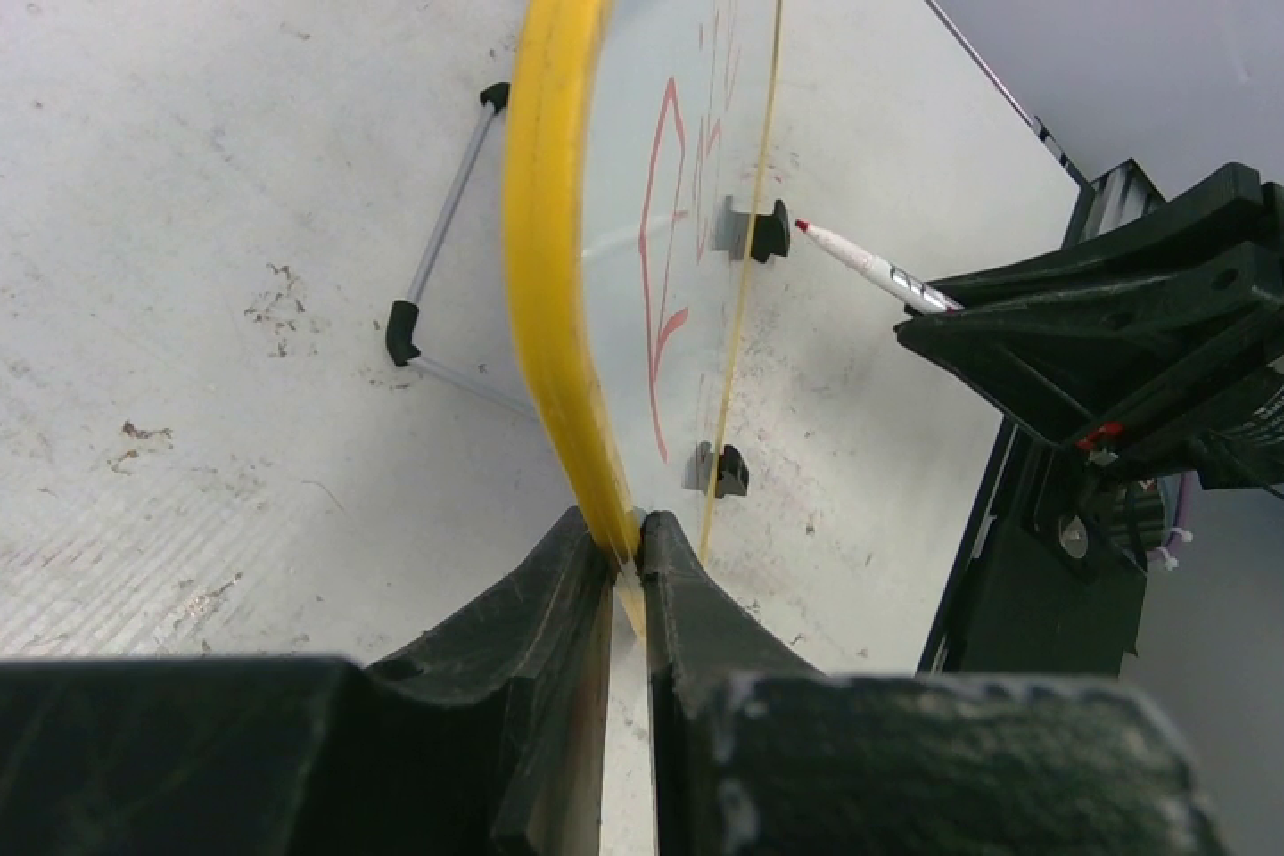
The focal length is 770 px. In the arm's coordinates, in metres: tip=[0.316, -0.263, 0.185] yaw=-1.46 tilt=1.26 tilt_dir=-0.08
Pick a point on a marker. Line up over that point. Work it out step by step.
Marker: at (924, 302)
Where the gripper would land: (410, 604)
Offset right in the image ≈ 0.163 m
Offset up in the image ≈ 0.119 m
Image right, in the arm's axes = (cos(yaw), sin(yaw)) = (cos(-1.46), sin(-1.46)) = (0.111, -0.994)
Image up, in the arm's axes = (-sin(yaw), cos(yaw)) = (0.994, 0.111)
Move = offset right × image right + offset up × image up = 0.163 × (0.111, -0.994) + 0.119 × (0.994, 0.111) = (0.136, -0.149) m
New position = tip + move = (0.316, -0.263) + (0.136, -0.149) = (0.452, -0.412) m
Length of the move = √(0.136² + (-0.149)²) = 0.202 m
Lined up already (within 0.02 m)? 0.202 ≥ 0.02, so no
